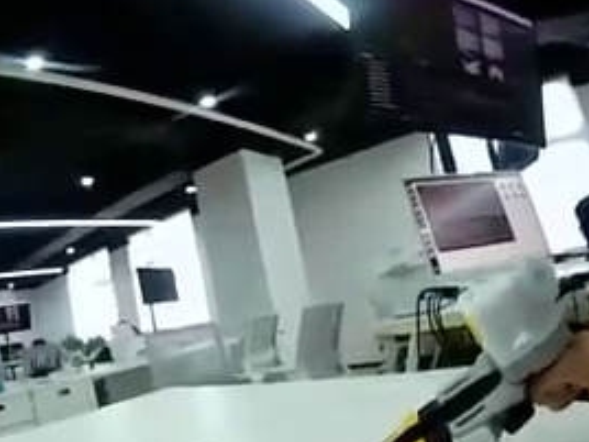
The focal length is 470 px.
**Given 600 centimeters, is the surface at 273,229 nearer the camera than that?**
Yes.

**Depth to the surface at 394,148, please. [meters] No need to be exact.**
5.15 meters.

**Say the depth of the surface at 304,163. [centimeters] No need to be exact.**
The depth is 575 centimeters.

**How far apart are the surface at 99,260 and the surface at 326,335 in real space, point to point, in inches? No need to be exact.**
About 169 inches apart.

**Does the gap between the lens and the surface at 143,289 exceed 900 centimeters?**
No.

